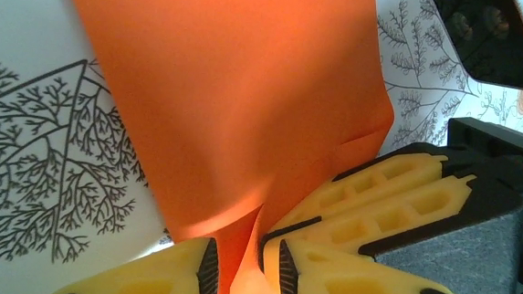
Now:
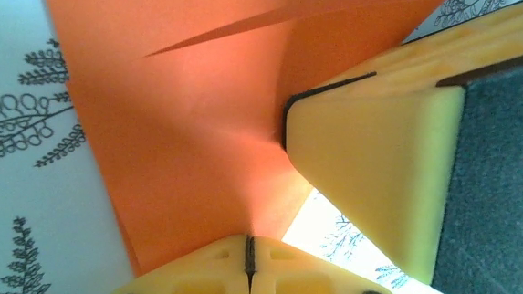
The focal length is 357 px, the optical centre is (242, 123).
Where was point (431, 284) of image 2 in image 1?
moved
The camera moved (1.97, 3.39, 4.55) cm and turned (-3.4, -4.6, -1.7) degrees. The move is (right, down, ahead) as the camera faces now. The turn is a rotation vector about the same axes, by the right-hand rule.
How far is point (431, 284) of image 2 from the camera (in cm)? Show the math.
In image 1: it moved, so can't triangulate
Estimated depth ≈ 6.0 cm
